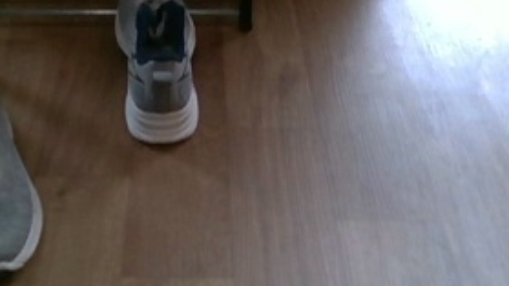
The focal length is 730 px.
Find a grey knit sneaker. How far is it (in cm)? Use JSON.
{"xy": [155, 26], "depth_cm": 85.8}
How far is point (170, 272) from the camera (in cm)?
72.5
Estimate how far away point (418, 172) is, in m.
0.828
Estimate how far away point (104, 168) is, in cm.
84.0
